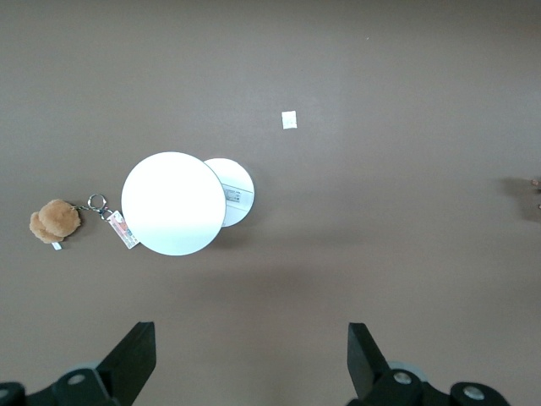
- camera-to-keychain tag @ (x=117, y=222) distance (centimetres): 59.2
- grip width for the fluffy brown plush @ (x=57, y=220) (centimetres): 7.7
- straight-line distance the fluffy brown plush @ (x=57, y=220) to the keychain tag @ (x=117, y=222) (centimetres): 9.3
- the fluffy brown plush @ (x=57, y=220) depth (from camera) (centimetres): 55.2
